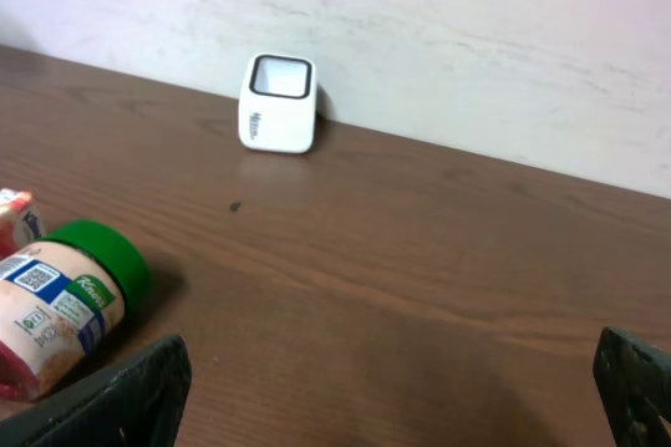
Does reaching the jar at x=71, y=283 mean moving the hand left or right?
Left
find the forward offset of the jar at x=71, y=283 from the fingertips along the gripper's pointing direction
No need to be exact.
4 inches
